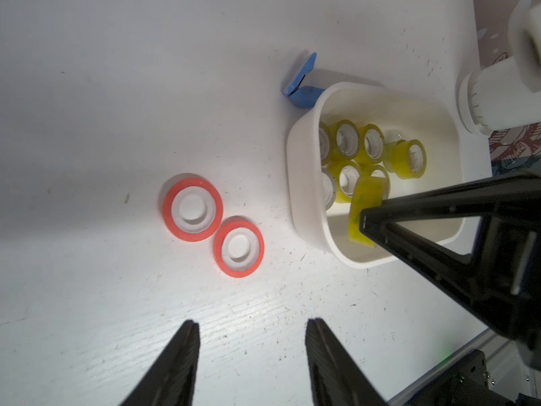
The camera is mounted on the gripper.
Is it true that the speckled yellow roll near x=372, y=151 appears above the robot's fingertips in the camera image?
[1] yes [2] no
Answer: [1] yes
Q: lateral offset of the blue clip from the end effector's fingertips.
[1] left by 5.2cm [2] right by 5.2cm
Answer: [2] right by 5.2cm
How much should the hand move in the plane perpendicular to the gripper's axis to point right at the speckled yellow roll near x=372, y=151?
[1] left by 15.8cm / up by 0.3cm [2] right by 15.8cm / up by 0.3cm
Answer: [2] right by 15.8cm / up by 0.3cm
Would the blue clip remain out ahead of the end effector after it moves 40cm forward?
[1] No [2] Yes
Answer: [1] No
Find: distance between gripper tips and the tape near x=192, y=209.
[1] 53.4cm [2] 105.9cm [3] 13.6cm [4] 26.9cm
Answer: [3] 13.6cm
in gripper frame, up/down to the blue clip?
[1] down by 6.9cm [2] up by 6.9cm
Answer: [2] up by 6.9cm
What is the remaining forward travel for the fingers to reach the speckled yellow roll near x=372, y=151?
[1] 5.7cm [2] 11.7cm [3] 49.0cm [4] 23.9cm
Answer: [4] 23.9cm
